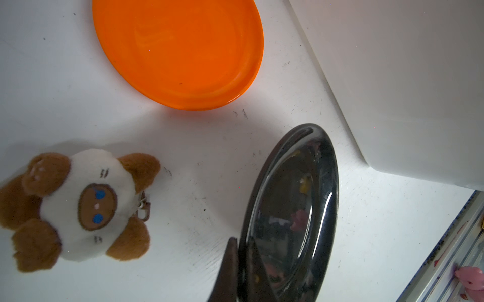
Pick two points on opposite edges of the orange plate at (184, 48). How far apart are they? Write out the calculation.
True size ≈ 13.9 cm
Opposite edges: (106, 55), (262, 55)
Apparent size = 262 - 106 = 156 px
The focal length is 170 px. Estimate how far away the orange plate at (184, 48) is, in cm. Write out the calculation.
Distance = focal length * true size / apparent size = 170 * 13.9 / 156 = 15.1 cm
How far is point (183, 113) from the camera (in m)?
0.171
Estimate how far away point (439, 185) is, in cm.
30.6
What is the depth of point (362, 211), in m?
0.244
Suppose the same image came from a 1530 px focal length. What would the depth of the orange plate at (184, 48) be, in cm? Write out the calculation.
Distance = focal length * true size / apparent size = 1530 * 13.9 / 156 = 136.3 cm
